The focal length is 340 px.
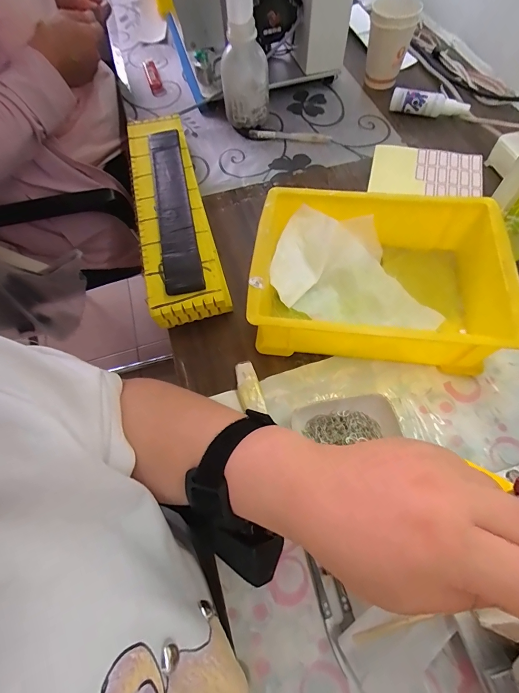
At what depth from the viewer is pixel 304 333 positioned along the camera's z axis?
34.6 cm

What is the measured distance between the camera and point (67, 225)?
2.095 ft

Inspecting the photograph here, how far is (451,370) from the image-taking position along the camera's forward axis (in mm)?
348

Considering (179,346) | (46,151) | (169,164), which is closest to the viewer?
(179,346)

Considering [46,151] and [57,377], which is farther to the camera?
[46,151]

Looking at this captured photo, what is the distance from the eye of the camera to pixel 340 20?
0.523 meters

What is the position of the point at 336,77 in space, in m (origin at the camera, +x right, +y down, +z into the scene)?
(0.133, -0.466, 0.595)

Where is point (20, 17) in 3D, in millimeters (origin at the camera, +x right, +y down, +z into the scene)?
(-328, -452, 471)

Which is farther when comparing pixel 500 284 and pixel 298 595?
pixel 500 284

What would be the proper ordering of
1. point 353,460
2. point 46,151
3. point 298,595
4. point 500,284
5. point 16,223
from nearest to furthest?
point 353,460 < point 298,595 < point 500,284 < point 46,151 < point 16,223

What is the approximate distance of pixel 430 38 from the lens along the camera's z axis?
2.114 ft

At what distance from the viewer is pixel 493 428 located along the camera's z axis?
32.5cm

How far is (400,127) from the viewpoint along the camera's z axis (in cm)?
55.0

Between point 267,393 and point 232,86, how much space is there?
18.69 inches

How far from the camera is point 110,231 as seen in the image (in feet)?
2.183

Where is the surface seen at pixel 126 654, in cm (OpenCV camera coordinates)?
(-6.1, 14.1, 15.7)

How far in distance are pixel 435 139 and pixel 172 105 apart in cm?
45.1

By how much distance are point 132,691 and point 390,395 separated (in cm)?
28.5

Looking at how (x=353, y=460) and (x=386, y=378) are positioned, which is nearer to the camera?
(x=353, y=460)

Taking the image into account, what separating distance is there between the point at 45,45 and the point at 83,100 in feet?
0.346

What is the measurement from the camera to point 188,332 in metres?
0.401

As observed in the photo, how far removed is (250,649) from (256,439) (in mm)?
175

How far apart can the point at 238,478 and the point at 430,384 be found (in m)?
0.237
